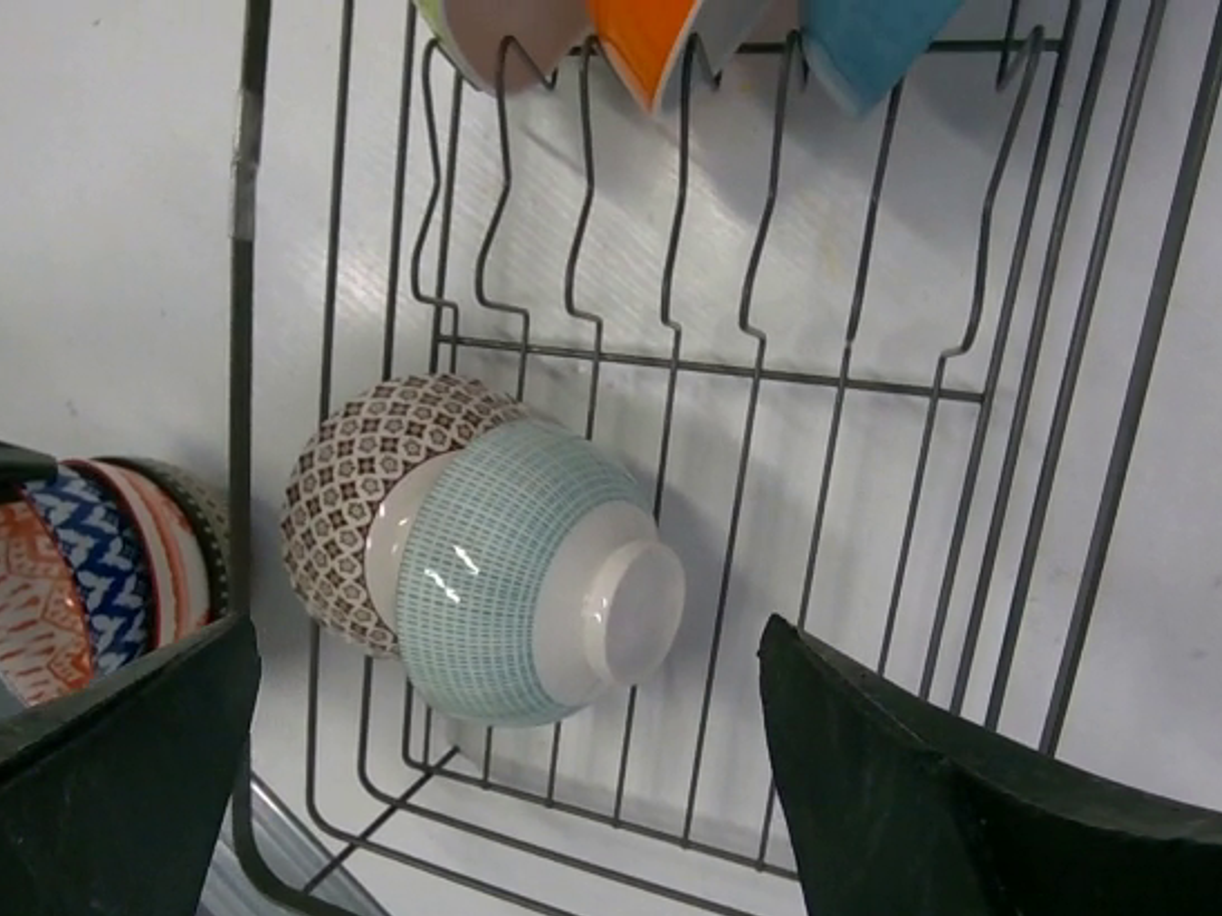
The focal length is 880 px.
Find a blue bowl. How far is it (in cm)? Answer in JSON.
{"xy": [99, 541], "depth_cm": 34.4}
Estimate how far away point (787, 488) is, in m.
0.336
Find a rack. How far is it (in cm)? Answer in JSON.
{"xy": [624, 809], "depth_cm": 38.6}
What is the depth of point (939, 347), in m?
0.308
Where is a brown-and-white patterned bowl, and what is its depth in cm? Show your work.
Position in the image: (363, 479)
Edge pixels: (315, 616), (446, 374)
Span in the image = √((446 − 315)² + (616 − 374)²) = 275 px
True span ≈ 9.9 cm
Distance = focal length × true span / span in the image = 880 × 9.9 / 275 = 31.7 cm
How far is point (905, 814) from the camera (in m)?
0.089
